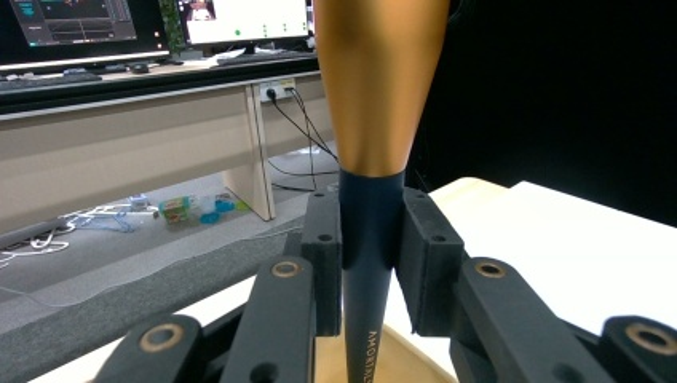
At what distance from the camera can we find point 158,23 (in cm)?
151.4

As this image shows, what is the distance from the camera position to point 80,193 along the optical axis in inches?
48.65

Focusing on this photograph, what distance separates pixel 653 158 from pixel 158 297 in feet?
5.23

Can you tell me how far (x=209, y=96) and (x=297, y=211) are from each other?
0.76 metres

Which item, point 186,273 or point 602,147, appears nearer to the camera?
point 602,147

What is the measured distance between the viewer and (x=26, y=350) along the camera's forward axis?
44.34 inches

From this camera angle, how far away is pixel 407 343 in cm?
15.9

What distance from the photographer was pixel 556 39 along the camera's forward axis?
0.88m

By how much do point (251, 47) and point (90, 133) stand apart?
0.85 m

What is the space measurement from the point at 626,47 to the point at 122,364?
1053 mm

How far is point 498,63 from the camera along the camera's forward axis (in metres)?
1.02

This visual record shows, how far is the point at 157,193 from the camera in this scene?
2081 mm

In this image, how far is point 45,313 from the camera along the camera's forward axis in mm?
1266

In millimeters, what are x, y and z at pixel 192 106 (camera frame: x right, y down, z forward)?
(-569, -335, 1346)

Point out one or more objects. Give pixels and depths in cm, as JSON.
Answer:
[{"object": "dark handle", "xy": [368, 264], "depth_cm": 8.7}]

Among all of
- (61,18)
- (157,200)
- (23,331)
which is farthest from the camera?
(157,200)

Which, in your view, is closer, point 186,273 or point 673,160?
point 673,160

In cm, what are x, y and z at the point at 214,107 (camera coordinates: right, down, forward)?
(-50.1, -34.1, 140.2)
